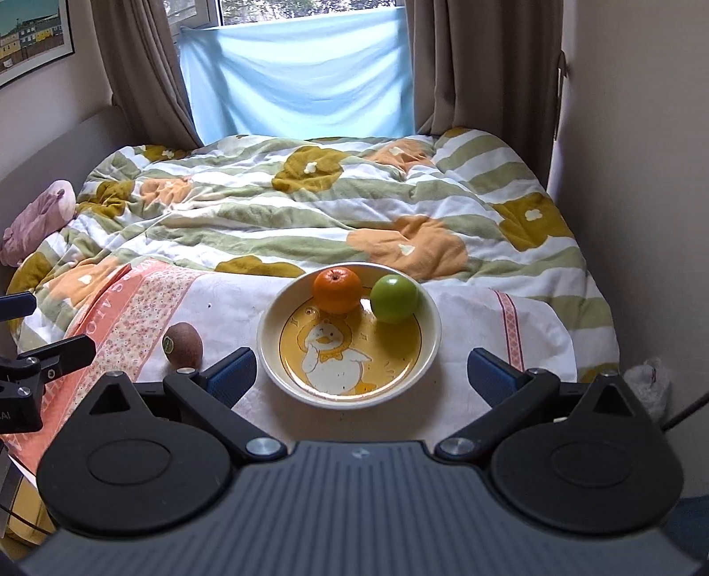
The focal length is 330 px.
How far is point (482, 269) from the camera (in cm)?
69.8
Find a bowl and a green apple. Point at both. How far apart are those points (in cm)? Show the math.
Bowl: at (350, 360), depth ≈ 35.1 cm
Green apple: at (395, 294), depth ≈ 36.0 cm
Gap across the image ≈ 8.6 cm
Depth gap = 36.0 - 35.1 = 0.9 cm
Total distance = sqrt(gap across the image^2 + depth gap^2) = sqrt(8.6^2 + 0.9^2) = 8.6 cm
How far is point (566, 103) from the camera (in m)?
0.98
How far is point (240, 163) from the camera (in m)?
1.18
